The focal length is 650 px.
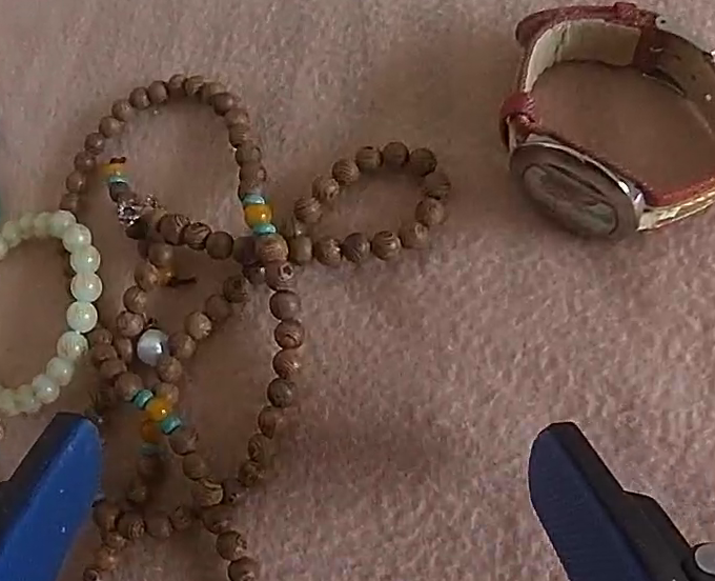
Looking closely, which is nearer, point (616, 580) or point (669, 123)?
point (616, 580)

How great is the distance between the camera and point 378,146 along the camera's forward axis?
0.160 m

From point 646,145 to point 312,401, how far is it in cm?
10.2

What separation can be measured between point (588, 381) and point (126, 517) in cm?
10.8

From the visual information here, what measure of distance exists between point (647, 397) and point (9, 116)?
206 mm

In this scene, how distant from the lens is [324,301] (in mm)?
151

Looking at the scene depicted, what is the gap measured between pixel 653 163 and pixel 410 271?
6.6 cm

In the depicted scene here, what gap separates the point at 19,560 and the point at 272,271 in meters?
0.082

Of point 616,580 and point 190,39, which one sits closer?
point 616,580

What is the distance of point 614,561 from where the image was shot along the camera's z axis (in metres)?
0.083

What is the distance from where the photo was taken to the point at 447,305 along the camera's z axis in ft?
0.477

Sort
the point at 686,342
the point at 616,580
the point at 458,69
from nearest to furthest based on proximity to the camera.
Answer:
the point at 616,580 → the point at 686,342 → the point at 458,69

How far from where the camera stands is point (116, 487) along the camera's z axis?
0.477 feet

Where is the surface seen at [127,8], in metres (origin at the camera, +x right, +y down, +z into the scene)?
(-0.076, -0.094, 0.193)

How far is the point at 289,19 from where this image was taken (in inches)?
6.99

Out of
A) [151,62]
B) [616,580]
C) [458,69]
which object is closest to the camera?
[616,580]

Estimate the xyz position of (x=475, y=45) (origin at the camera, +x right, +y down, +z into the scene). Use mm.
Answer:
(33, -65, 164)

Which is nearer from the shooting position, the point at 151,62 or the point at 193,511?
the point at 193,511

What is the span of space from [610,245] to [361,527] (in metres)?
0.085

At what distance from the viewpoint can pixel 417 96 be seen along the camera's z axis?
162mm

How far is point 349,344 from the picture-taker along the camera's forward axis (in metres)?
0.147

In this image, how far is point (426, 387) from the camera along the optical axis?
14.1 cm

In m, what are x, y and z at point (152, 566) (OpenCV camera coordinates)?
(-0.047, 0.067, 0.139)
